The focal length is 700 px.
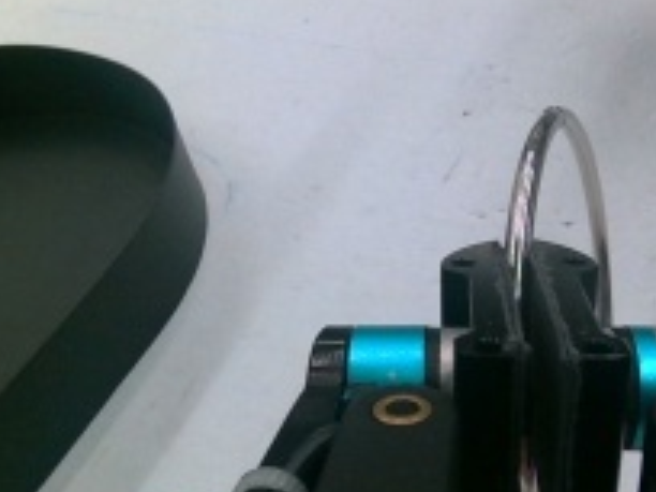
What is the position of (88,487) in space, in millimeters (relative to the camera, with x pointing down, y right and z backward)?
(58, -56, -173)

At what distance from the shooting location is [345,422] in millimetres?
71

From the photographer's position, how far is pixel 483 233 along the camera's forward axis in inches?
8.09

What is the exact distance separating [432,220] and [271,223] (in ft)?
0.166

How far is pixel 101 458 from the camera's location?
17.8cm

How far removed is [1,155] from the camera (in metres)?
0.273

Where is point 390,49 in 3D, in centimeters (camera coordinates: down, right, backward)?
(-7.8, 2.6, -28.5)

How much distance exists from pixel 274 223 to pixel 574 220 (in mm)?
93

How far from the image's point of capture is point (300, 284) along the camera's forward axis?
0.674 feet

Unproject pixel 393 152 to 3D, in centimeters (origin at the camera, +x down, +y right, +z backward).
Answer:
(-3.2, 2.3, -24.0)

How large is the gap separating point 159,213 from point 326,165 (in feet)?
0.214

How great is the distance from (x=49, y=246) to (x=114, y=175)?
0.107 ft

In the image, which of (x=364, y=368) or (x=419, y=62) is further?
(x=419, y=62)

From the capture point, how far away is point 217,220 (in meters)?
0.231

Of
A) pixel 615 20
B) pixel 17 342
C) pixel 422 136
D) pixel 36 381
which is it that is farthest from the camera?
pixel 615 20

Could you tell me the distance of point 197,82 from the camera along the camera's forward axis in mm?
291

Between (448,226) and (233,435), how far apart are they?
0.286ft

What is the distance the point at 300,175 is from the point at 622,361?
174mm

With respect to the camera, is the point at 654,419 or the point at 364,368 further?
the point at 364,368

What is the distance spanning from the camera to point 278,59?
0.961 feet

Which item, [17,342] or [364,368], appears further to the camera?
[17,342]

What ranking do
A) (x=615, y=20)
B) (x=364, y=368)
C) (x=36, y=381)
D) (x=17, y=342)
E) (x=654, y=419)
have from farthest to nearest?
(x=615, y=20) → (x=17, y=342) → (x=36, y=381) → (x=364, y=368) → (x=654, y=419)

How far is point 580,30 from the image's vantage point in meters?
0.272
